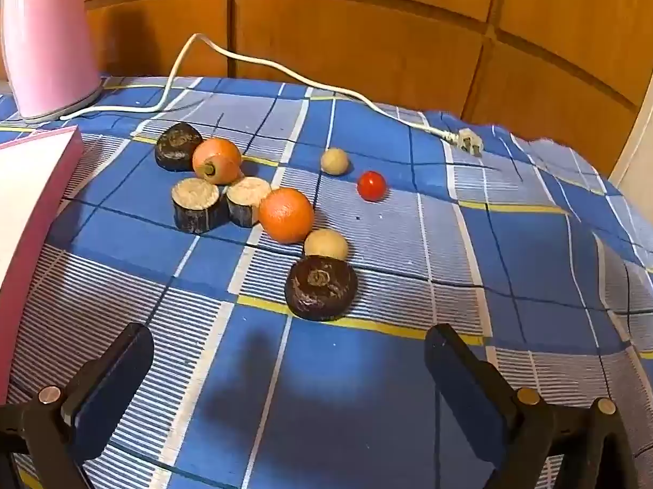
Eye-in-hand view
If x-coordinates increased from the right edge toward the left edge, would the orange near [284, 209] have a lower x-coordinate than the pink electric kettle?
yes
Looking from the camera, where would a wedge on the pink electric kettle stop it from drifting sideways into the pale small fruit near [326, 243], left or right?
right
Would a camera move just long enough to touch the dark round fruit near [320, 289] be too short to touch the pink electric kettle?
yes
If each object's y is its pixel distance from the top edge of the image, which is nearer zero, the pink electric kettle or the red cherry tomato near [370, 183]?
the pink electric kettle
